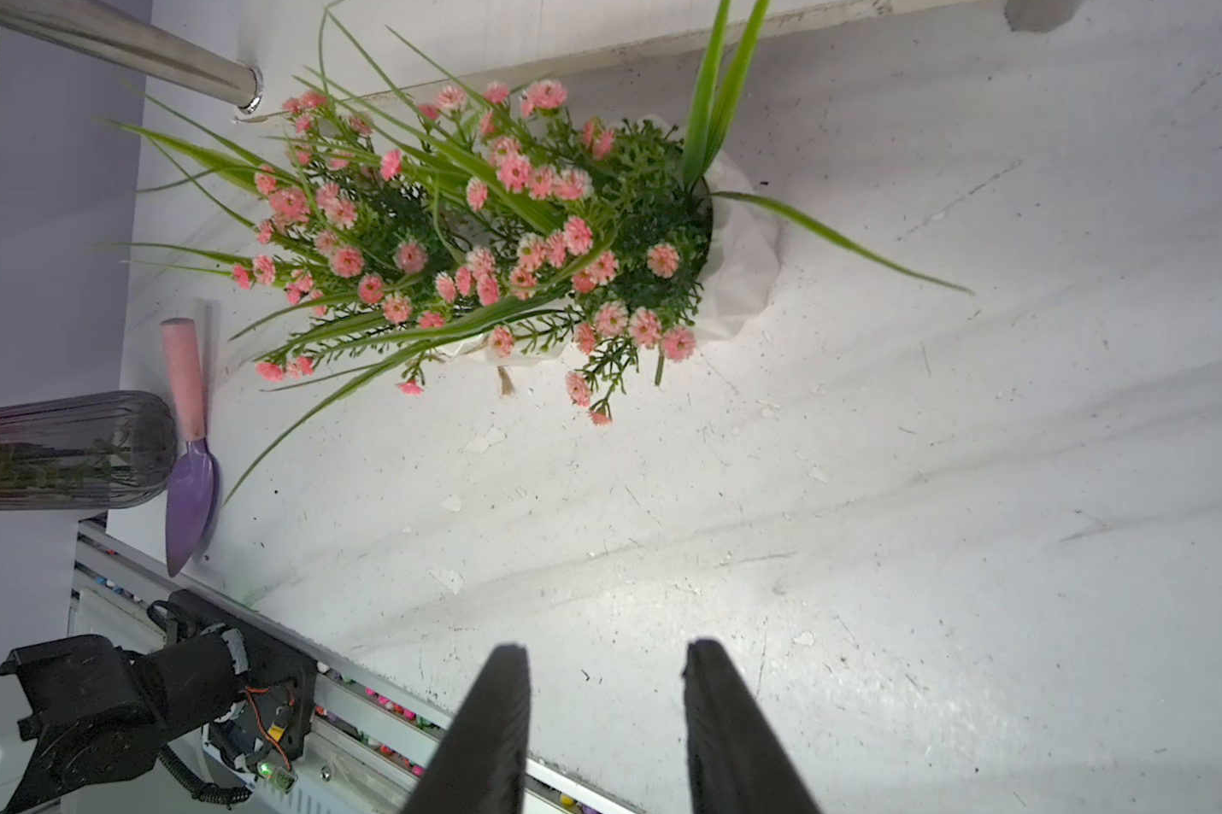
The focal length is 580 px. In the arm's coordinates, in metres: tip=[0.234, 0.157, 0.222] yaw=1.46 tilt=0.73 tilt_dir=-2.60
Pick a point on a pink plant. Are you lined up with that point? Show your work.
Pink plant: at (664, 256)
Going straight down, the gripper lands at: (813, 500)
Gap right in the image: about -0.023 m
Gap up in the image: about 0.086 m
Image right, in the arm's axes = (cos(yaw), sin(yaw)) = (cos(1.46), sin(1.46)) = (0.111, 0.994)
Image up, in the arm's axes = (-sin(yaw), cos(yaw)) = (-0.994, 0.111)
Move = gap right * image right + gap up * image up = -0.023 * (0.111, 0.994) + 0.086 * (-0.994, 0.111) = (-0.088, -0.013) m
New position = tip + move = (0.234, 0.157) + (-0.088, -0.013) = (0.146, 0.144) m
Distance to move = sqrt((-0.088)^2 + (-0.013)^2) = 0.089 m
Lined up (within 0.02 m)? 0.089 >= 0.02, so no
